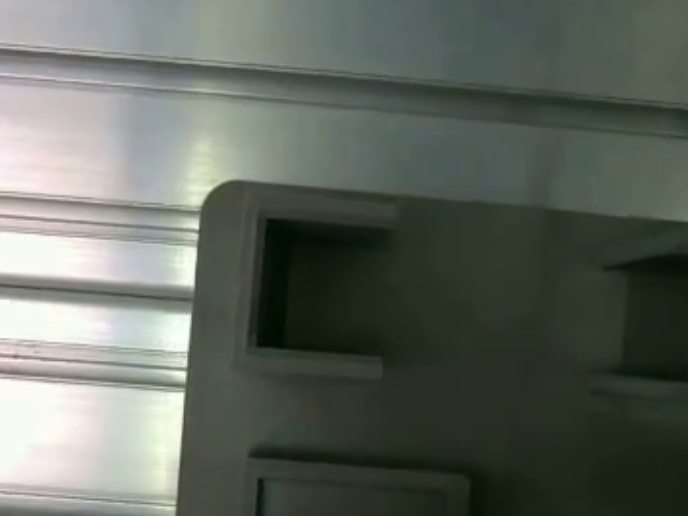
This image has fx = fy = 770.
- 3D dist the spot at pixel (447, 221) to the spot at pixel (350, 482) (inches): 3
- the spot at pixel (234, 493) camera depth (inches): 8
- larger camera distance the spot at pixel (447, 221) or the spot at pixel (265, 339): spot at pixel (447, 221)
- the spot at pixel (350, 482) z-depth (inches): 7
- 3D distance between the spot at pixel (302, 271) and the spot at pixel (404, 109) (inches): 2
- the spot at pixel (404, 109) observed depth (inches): 8
